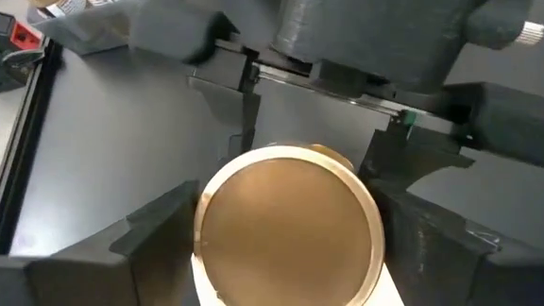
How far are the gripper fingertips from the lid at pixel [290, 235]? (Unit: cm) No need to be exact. 2 cm.
